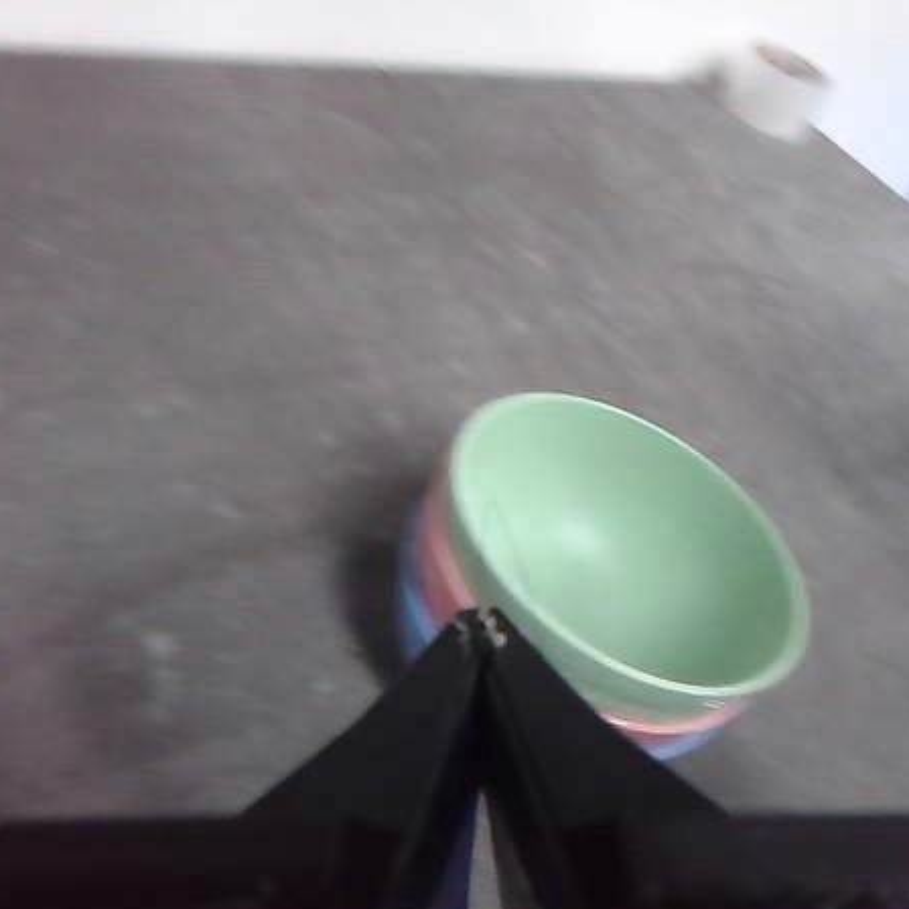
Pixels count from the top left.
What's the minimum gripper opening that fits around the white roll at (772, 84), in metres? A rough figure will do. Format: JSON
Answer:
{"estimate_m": 0.11}
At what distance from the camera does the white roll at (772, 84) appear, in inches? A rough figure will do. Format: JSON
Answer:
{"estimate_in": 40}
